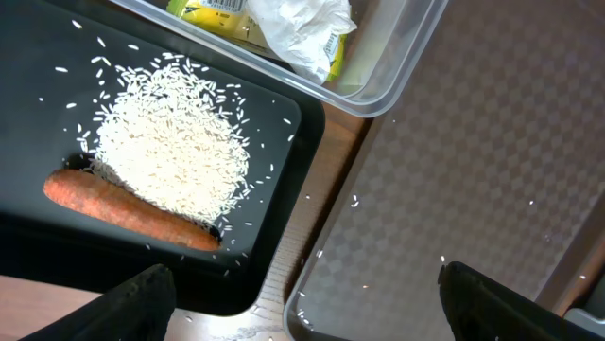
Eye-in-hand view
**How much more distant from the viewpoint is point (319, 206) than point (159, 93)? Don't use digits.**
five centimetres

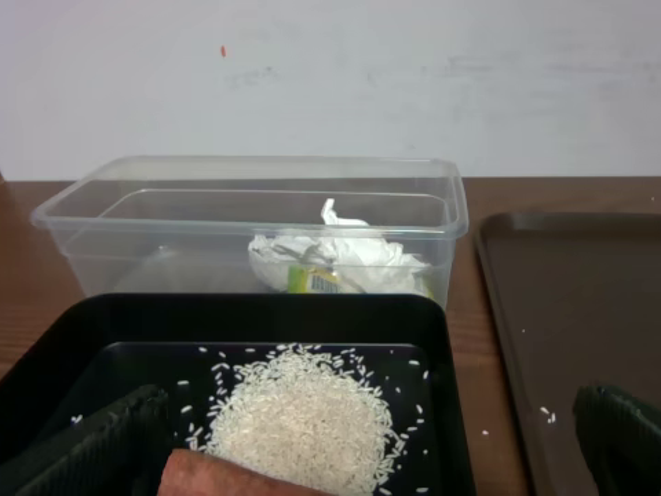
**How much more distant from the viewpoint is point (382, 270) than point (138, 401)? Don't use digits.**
twenty-three centimetres

